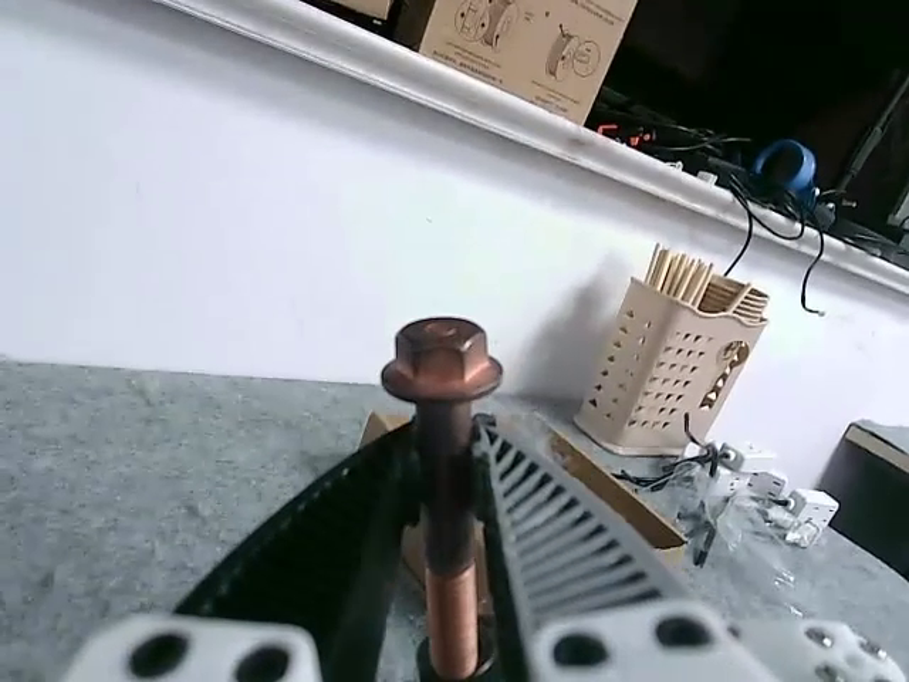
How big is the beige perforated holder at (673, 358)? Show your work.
Physical size ≈ 15.1 cm
Edge pixels: (637, 453), (695, 310)
Apparent size = √((695 − 637)² + (453 − 310)²) = 154 px
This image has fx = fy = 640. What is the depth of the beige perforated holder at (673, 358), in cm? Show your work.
Depth = focal length × physical size ÷ apparent size = 640 × 15.1 ÷ 154 = 62.8 cm
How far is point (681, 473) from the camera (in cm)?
58.5
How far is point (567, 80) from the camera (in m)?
0.607
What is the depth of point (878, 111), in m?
1.138
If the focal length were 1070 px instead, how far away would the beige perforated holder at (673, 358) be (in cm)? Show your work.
Depth = focal length × physical size ÷ apparent size = 1070 × 15.1 ÷ 154 = 104.9 cm
